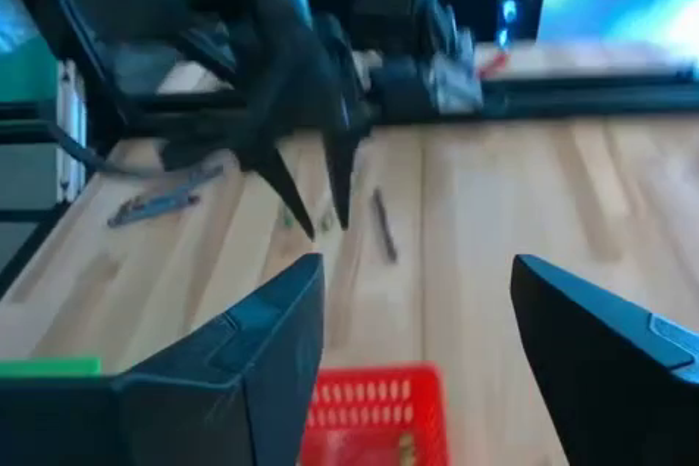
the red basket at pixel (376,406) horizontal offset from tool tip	Left by 16 mm
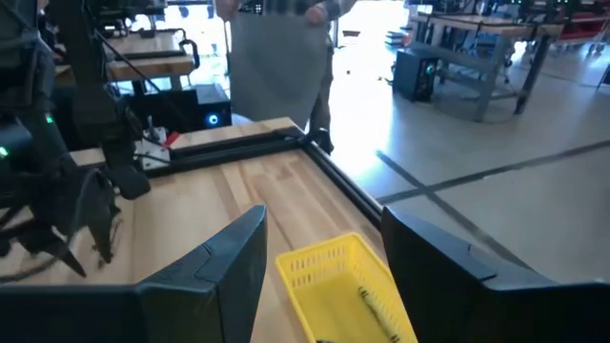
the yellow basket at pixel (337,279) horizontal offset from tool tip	Right by 35 mm
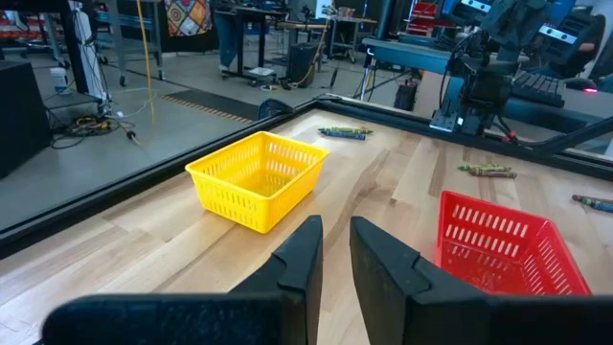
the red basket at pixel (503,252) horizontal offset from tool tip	Right by 204 mm
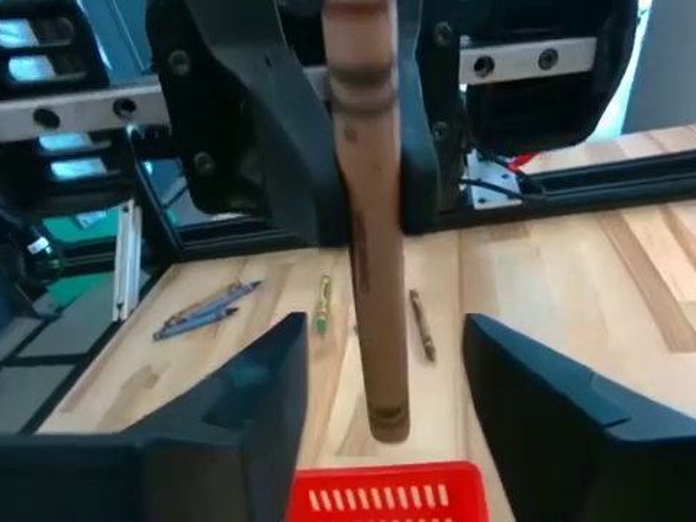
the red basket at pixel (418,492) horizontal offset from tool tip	Right by 25 mm
